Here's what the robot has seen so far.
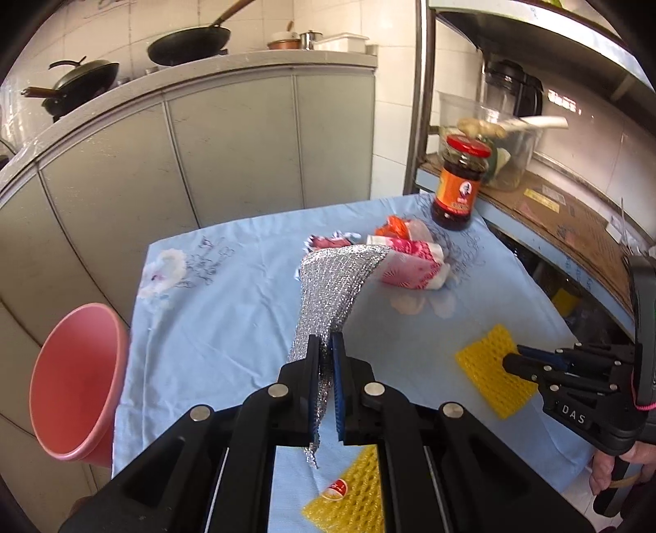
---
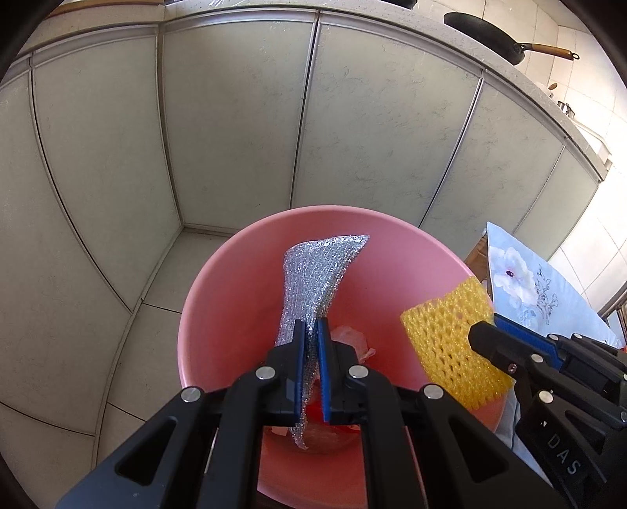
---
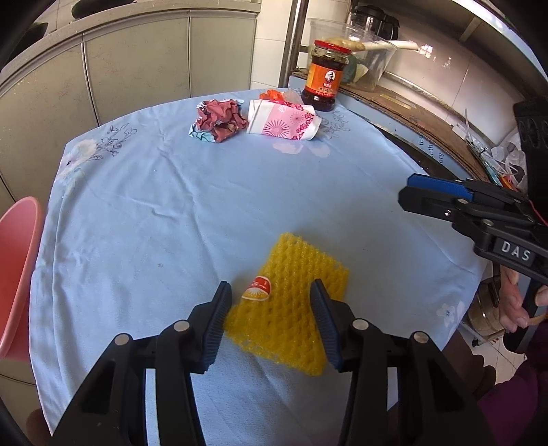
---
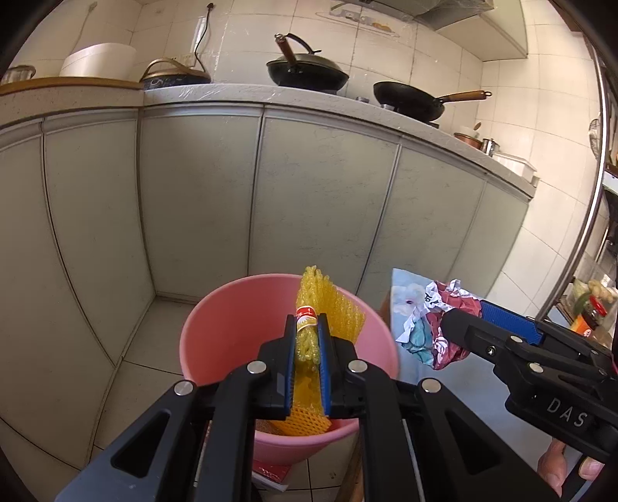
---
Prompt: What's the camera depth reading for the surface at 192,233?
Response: 685 mm

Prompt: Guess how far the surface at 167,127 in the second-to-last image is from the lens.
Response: 239 mm

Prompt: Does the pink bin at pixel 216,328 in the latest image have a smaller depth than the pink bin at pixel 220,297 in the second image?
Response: no

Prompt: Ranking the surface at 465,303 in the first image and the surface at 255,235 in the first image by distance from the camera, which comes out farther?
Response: the surface at 255,235 in the first image

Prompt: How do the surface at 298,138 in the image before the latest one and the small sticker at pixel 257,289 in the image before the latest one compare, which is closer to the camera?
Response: the small sticker at pixel 257,289 in the image before the latest one

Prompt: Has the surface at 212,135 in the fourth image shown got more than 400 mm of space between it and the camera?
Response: yes

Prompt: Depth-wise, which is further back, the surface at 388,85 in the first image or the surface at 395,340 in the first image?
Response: the surface at 388,85 in the first image

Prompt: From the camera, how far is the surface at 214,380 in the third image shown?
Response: 94 mm

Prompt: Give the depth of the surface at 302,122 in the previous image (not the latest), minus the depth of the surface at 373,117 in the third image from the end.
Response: -231 mm

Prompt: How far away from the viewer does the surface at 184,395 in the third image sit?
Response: 44 mm

